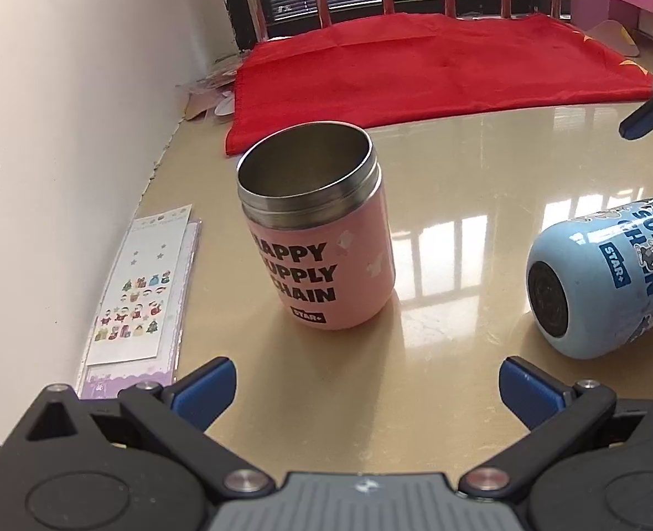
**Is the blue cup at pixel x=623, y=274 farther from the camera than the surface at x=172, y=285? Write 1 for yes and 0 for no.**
0

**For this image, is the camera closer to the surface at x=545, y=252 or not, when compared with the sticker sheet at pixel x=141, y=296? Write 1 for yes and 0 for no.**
1

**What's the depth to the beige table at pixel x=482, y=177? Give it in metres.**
0.351 metres

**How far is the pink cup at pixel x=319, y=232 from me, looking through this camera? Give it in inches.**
7.8 inches

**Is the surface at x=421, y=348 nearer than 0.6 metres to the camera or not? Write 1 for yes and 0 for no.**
1

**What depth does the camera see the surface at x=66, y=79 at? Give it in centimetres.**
30.7 centimetres

